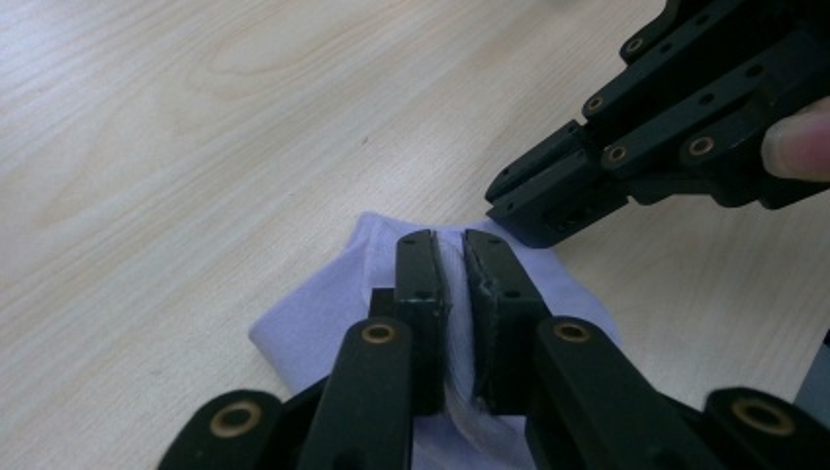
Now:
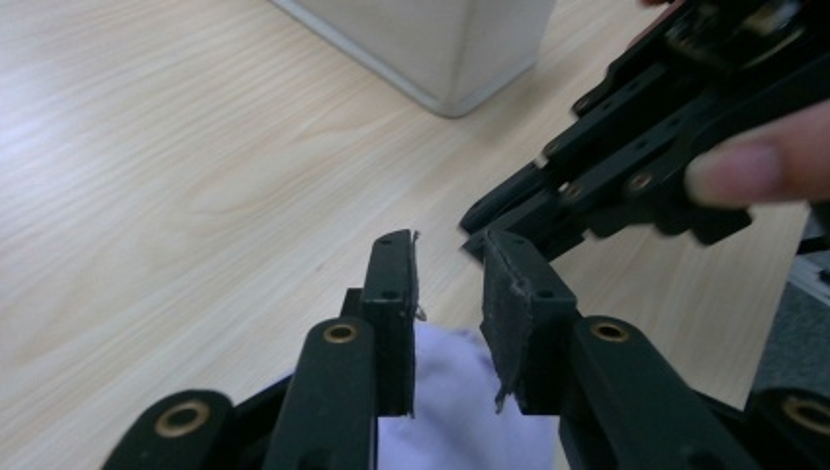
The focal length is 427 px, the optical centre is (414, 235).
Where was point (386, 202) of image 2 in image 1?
[440, 71]
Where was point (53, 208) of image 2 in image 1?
[59, 58]
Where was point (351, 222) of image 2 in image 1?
[400, 91]
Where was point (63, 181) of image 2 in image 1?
[66, 27]
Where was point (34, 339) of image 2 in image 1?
[55, 201]
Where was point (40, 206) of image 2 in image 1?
[43, 55]
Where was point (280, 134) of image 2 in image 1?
out of view
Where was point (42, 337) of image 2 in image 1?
[63, 200]
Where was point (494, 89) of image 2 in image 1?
out of view
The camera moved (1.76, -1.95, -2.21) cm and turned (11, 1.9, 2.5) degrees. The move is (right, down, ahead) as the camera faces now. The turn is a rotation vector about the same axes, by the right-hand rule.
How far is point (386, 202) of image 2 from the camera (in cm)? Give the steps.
In image 1: (440, 71)
Lens distortion: small
With the camera's turn undone = (440, 71) rotated by (-11, -1.9, -2.5) degrees = (420, 159)
Shift in y = 159 − 202 = -43 px
Pixels from centre = 159 − 235 = -76 px
Depth = (focal length × move down − pixels from centre × move ahead) / shift = (427 × (-1.95) − (-76) × (-2.21)) / (-43) = (-832.65 − 167.96) / (-43) = -1000.61 / (-43) = 23.3 cm
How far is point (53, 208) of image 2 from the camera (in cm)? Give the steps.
In image 1: (59, 58)
Lens distortion: small
With the camera's turn undone = (59, 58) rotated by (-11, -1.9, -2.5) degrees = (50, 160)
Shift in y = 160 − 208 = -48 px
Pixels from centre = 160 − 235 = -75 px
Depth = (focal length × move down − pixels from centre × move ahead) / shift = (427 × (-1.95) − (-75) × (-2.21)) / (-48) = (-832.65 − 165.75) / (-48) = -998.4 / (-48) = 20.8 cm
